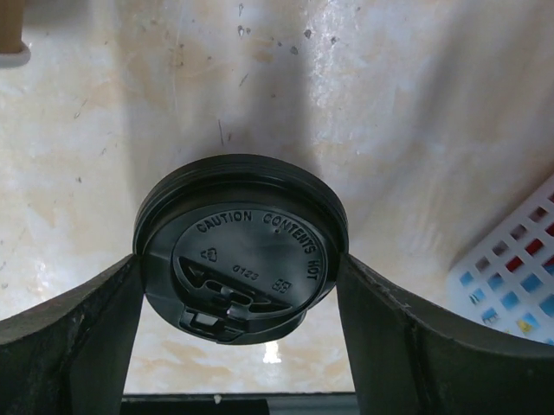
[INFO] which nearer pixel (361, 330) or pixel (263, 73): Pixel (361, 330)
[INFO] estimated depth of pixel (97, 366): 3.6 inches
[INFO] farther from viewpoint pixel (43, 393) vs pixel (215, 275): Pixel (215, 275)
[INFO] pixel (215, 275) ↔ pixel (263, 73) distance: 3.2 inches
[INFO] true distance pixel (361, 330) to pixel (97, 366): 3.0 inches
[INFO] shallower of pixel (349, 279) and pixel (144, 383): Pixel (349, 279)
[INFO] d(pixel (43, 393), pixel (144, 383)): 7.4 inches
